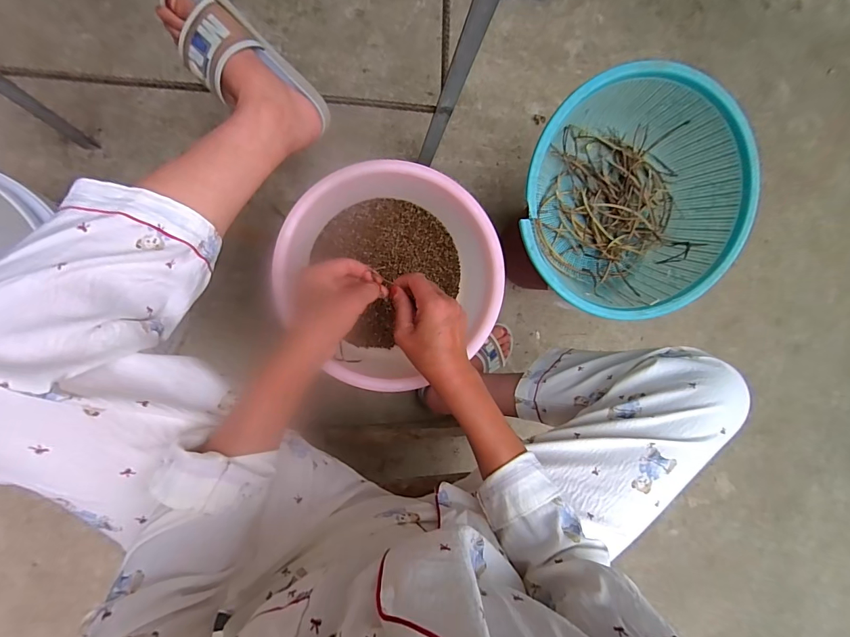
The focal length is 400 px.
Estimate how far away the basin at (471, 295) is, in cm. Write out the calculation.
Opposite edges: (270, 275), (505, 275)
Physical size ≈ 31.7 cm
Size in the image = 505 - 270 = 235 px
Depth = focal length * physical size / size in the image = 400 * 31.7 / 235 = 54.0 cm
